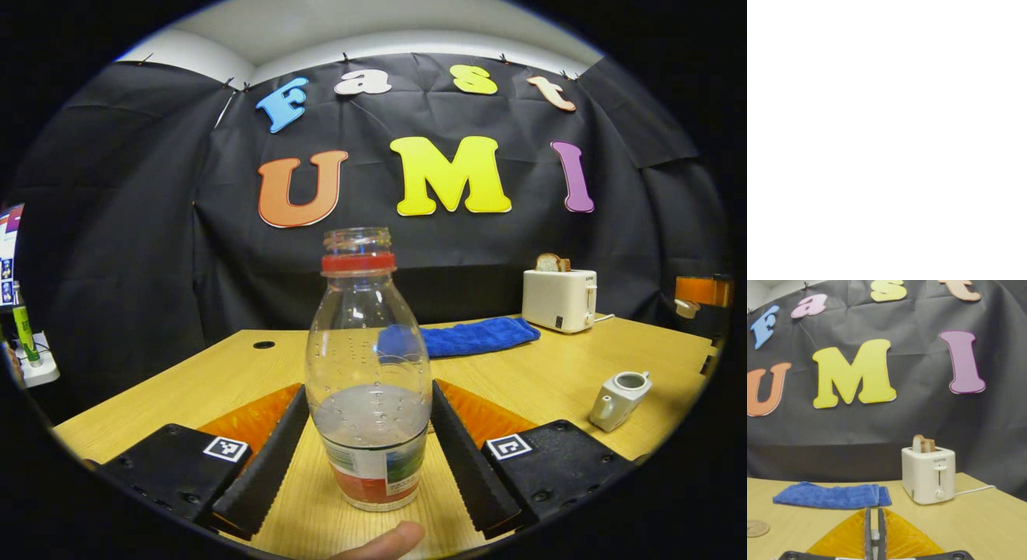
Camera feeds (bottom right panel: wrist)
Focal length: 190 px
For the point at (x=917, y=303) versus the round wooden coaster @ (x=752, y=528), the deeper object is the point at (x=917, y=303).
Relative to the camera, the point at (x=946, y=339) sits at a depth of 70.1 cm.
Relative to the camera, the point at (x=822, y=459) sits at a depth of 75.4 cm.
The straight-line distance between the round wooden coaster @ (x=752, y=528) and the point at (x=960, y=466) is 77.4 cm.
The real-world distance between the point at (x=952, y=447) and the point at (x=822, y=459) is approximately 54.7 cm.
